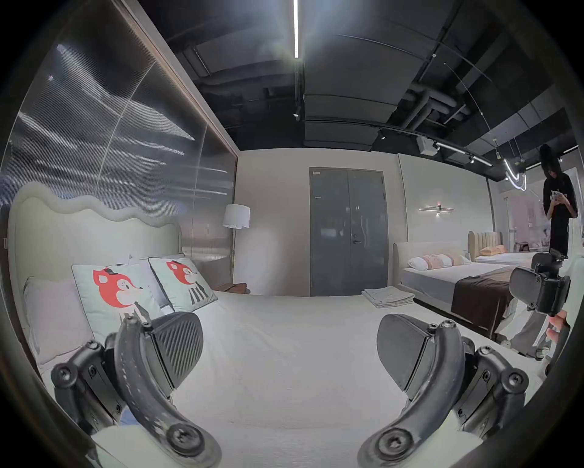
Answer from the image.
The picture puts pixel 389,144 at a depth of 3.01 metres.
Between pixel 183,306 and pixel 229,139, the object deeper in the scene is pixel 229,139.
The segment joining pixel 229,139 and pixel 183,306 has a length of 2.71 metres.
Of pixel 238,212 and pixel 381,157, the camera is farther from pixel 381,157.
